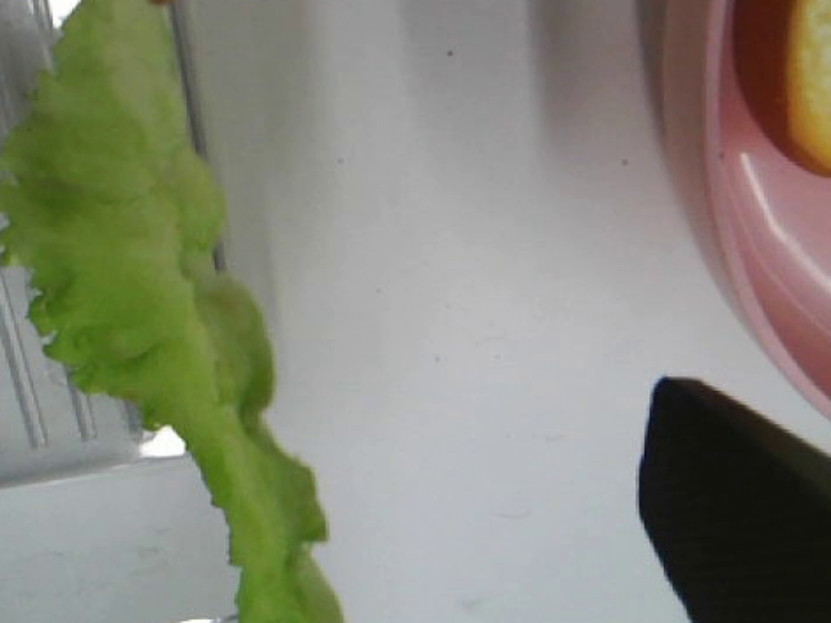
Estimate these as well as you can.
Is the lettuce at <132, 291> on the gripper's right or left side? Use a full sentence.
In the photo, the lettuce at <132, 291> is found to the left of the gripper.
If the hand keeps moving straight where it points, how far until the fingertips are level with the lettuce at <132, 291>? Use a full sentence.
In the pointing direction, the distance still to close between the jaws and the lettuce at <132, 291> is 2.2in.
